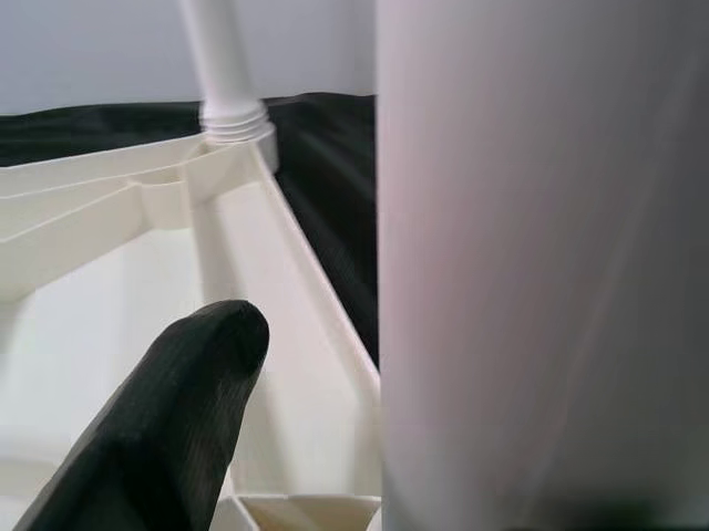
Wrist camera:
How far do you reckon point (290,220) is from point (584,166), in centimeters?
Around 17.4 centimeters
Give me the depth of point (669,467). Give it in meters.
Around 0.063 meters
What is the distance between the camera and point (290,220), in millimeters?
Around 231 millimeters
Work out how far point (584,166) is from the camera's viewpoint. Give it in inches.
Around 2.8 inches
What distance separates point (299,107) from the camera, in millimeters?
Around 420 millimeters
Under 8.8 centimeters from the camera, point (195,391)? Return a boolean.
True
